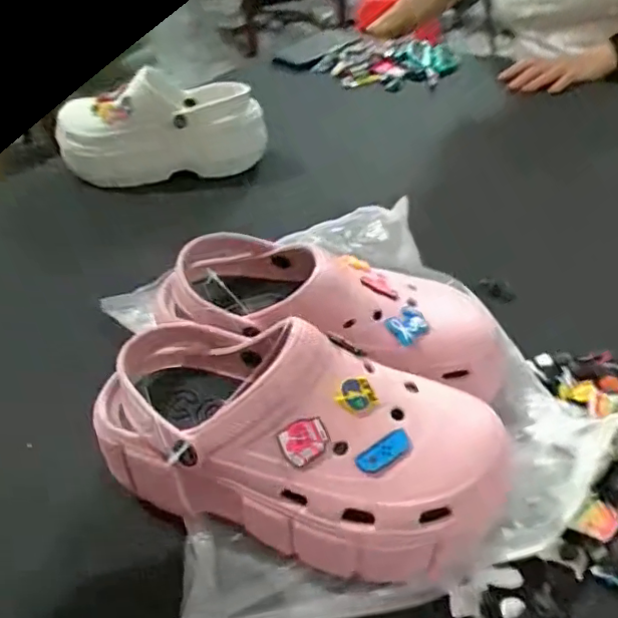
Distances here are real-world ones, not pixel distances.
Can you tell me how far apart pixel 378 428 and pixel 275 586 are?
0.385ft

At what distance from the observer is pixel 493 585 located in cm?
34.7

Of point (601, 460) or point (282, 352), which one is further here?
point (601, 460)

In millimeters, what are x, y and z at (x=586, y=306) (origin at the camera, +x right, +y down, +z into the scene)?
(414, -4, 882)

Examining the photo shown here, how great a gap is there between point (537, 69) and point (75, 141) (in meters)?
0.678

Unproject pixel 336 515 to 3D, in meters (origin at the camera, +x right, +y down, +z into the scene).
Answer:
(0.015, 0.112, 0.322)

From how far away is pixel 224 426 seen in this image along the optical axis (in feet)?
1.103

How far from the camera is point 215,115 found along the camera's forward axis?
714mm

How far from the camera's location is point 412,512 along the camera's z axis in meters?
0.315

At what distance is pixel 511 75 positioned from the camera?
35.84 inches

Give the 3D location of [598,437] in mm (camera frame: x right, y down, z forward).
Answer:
(189, 84, 387)

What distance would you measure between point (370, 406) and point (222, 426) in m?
0.086

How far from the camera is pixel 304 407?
1.091 feet

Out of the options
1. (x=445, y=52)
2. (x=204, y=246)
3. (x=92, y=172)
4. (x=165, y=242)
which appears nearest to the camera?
(x=204, y=246)

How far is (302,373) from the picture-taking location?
1.114 feet

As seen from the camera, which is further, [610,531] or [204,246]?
[204,246]

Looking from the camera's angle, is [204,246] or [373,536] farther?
[204,246]

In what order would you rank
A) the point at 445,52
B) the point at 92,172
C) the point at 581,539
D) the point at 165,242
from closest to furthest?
the point at 581,539 < the point at 92,172 < the point at 165,242 < the point at 445,52

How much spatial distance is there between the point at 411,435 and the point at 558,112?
601 mm

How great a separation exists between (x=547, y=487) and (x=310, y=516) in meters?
0.163

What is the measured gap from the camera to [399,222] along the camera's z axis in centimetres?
56.2

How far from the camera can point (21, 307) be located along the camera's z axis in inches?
21.95

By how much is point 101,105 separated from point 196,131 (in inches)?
4.50
